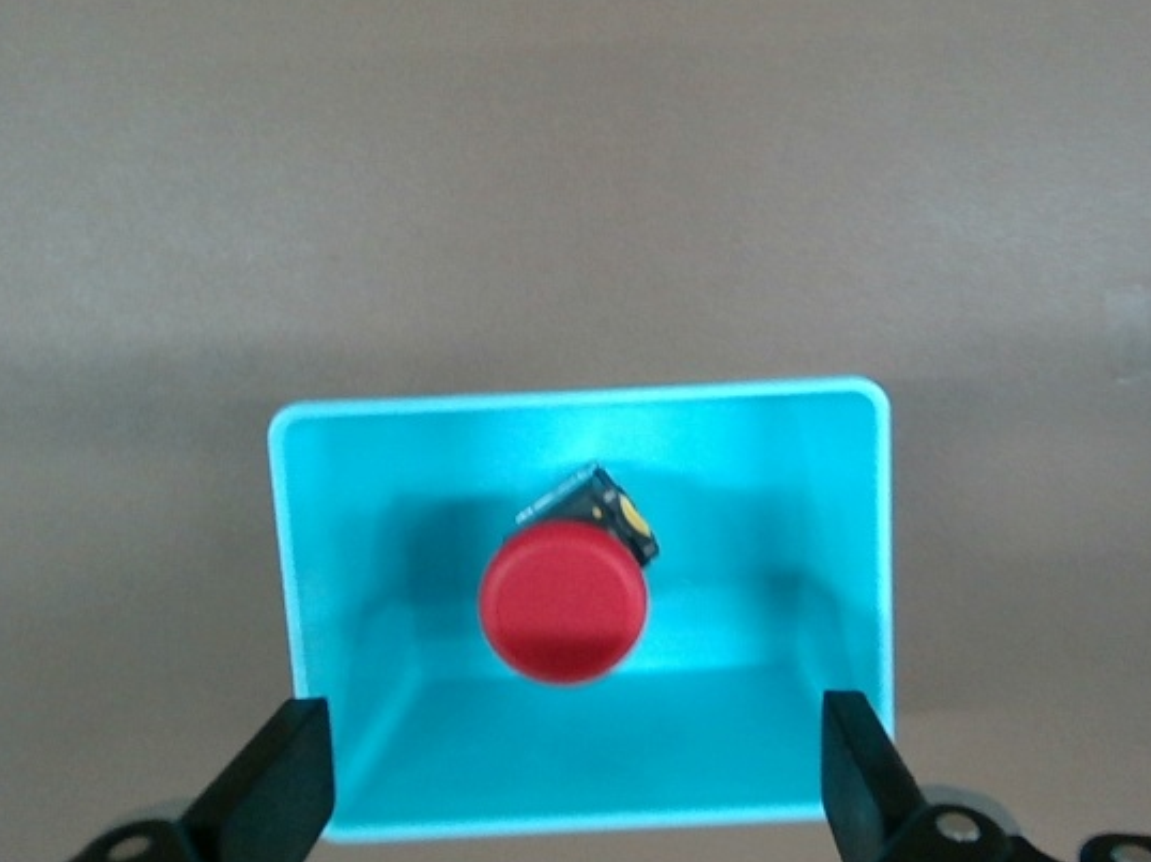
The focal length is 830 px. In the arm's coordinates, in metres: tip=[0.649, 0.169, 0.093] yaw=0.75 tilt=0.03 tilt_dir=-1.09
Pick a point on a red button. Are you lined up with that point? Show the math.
Red button: at (563, 593)
Where the gripper would land: (589, 657)
Offset right in the picture ≈ -0.006 m
Offset up in the picture ≈ 0.016 m
Picture right, in the arm's axes = (cos(yaw), sin(yaw)) = (cos(0.75), sin(0.75)) = (0.732, 0.682)
Picture up, in the arm's axes = (-sin(yaw), cos(yaw)) = (-0.682, 0.732)
Move = offset right · picture right + offset up · picture up = -0.006 · (0.732, 0.682) + 0.016 · (-0.682, 0.732) = (-0.015, 0.008) m
Target = tip + move = (0.649, 0.169) + (-0.015, 0.008) = (0.634, 0.177) m
Length of the move = √((-0.015)² + 0.008²) = 0.017 m
Lined up (within 0.02 m)? 0.017 < 0.02, so yes
